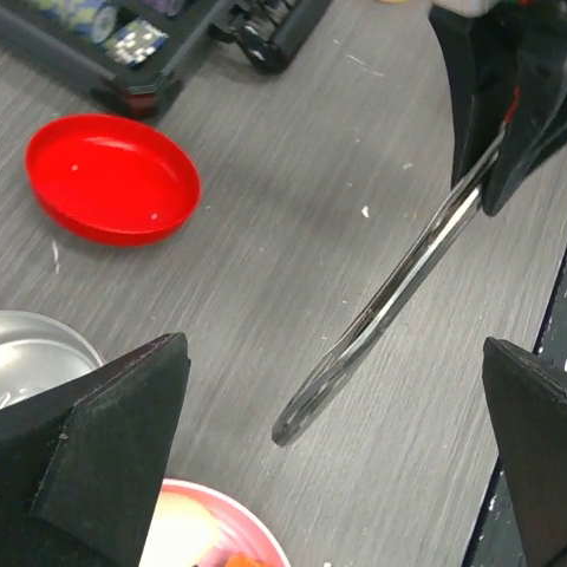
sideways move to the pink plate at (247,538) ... Left 6.0cm.
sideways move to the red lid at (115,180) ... Left 16.6cm.
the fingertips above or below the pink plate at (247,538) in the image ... Above.
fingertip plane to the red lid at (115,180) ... 22.0cm.
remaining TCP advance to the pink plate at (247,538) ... 0.6cm.
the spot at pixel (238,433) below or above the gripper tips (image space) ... Below.
